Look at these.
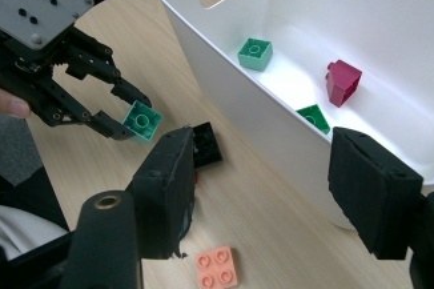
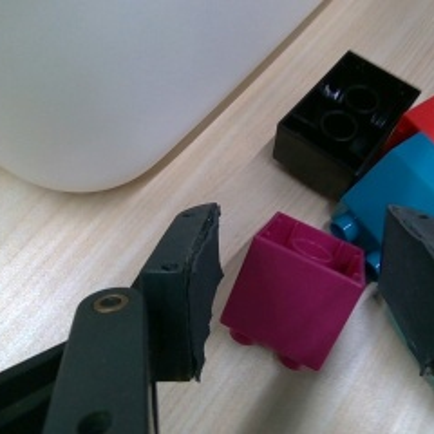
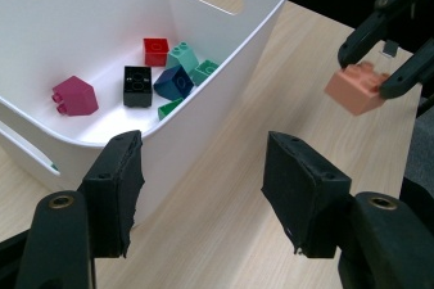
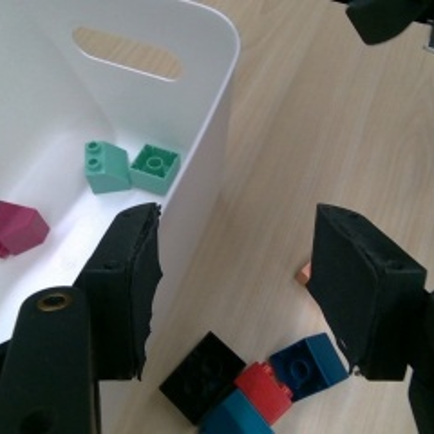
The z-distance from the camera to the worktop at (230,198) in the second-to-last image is 276 millimetres.
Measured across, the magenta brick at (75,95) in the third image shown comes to 43 millimetres.
